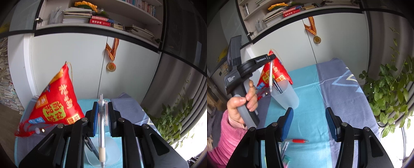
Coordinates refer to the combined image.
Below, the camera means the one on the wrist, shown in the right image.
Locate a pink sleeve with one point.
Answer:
[230,137]

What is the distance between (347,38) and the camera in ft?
1.647

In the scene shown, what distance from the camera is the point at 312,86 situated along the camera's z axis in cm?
34.6

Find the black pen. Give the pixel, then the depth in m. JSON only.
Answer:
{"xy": [277, 86], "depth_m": 0.264}

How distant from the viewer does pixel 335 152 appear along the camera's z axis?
14.9 cm

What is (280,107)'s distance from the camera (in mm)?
317

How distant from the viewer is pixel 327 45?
1.860 ft

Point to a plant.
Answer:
[390,90]

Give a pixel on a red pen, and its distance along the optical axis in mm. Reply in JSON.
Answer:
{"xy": [297, 140], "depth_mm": 195}

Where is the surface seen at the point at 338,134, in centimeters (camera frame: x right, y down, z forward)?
(2.8, 4.6, 6.6)

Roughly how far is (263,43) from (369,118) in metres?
0.843

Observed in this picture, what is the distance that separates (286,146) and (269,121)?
0.136 meters

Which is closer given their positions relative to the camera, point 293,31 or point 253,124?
point 253,124

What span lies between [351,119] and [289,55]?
65.3 centimetres

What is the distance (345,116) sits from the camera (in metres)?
0.215

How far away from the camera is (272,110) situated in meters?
0.315

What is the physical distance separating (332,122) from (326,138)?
141 millimetres

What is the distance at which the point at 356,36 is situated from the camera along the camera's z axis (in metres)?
0.477

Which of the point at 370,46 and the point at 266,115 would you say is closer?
the point at 266,115

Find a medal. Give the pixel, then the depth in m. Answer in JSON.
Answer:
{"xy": [317, 39], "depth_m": 0.521}

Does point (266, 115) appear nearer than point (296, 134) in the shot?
No

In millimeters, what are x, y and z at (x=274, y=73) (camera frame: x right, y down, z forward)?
(-170, -70, 353)

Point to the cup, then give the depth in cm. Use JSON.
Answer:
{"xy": [287, 95], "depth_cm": 24.2}
